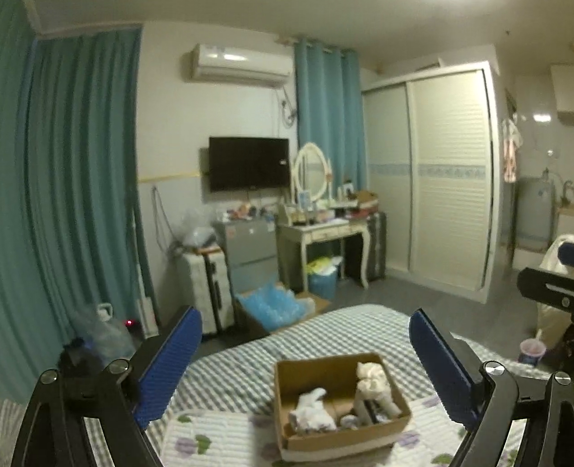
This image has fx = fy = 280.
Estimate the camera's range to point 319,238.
Around 2.18 meters
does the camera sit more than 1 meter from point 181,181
Yes
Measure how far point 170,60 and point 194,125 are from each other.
Around 0.61 meters
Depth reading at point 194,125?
Around 1.95 meters
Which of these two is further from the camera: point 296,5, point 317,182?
Point 317,182
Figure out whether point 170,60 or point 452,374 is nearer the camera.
Point 452,374
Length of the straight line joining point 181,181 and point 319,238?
Around 1.16 meters
